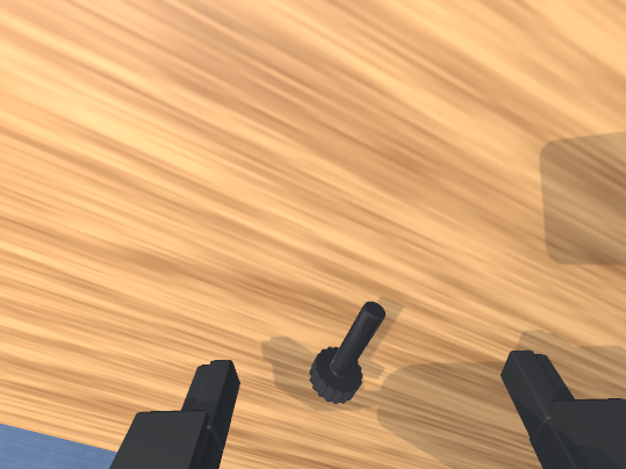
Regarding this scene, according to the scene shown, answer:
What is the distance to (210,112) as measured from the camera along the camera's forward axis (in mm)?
107

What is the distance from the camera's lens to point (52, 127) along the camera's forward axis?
11.4 centimetres

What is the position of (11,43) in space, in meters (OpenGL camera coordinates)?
(-0.091, 0.058, -0.101)

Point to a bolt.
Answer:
[337,369]

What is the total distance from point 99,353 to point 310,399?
0.11 m

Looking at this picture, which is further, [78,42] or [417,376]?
[417,376]

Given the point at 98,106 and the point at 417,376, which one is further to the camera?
the point at 417,376

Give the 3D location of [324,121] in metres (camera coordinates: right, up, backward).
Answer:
(0.004, 0.038, -0.105)

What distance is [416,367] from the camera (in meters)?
0.16

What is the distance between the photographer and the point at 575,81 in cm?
9.3

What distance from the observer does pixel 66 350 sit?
173 millimetres

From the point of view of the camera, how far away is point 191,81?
0.10 meters

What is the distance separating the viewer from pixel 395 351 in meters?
0.16

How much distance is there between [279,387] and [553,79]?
0.18 metres

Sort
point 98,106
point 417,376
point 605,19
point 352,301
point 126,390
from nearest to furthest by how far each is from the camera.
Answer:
point 605,19, point 98,106, point 352,301, point 417,376, point 126,390

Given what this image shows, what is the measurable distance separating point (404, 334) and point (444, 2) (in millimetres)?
132

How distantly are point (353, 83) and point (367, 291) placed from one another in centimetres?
8.5

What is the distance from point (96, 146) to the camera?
0.12m
